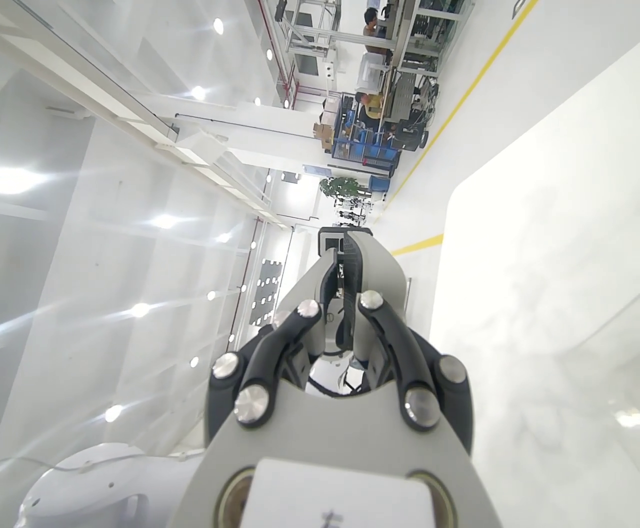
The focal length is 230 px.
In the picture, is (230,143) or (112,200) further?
(230,143)

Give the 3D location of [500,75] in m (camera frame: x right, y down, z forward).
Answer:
(1.228, -1.304, 1.696)

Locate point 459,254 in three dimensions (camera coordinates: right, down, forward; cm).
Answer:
(26.8, 1.6, 49.6)

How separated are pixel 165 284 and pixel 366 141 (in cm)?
507.9

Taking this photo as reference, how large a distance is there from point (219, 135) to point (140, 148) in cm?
154.6

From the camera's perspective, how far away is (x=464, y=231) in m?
0.495

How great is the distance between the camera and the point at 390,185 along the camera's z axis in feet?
17.539

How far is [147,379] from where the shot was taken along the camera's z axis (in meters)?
4.354

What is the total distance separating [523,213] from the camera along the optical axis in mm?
334

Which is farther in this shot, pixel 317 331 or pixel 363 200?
pixel 363 200

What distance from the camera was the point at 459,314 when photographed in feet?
1.446

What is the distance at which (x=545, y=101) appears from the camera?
1.220 metres

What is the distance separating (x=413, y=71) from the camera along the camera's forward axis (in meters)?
3.221

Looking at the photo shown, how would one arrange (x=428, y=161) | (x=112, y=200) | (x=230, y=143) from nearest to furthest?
(x=428, y=161) → (x=112, y=200) → (x=230, y=143)

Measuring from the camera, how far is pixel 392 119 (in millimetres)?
3595

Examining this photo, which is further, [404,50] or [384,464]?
[404,50]

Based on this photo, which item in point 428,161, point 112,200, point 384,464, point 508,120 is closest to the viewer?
point 384,464

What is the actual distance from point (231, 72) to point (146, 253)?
467.4 cm

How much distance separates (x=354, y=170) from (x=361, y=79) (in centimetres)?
186.8

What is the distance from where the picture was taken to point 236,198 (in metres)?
6.286

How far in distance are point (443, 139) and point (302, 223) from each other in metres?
5.721

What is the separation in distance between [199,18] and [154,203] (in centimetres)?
389.1

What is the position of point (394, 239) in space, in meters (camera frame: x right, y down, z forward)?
(0.981, -0.139, 3.958)
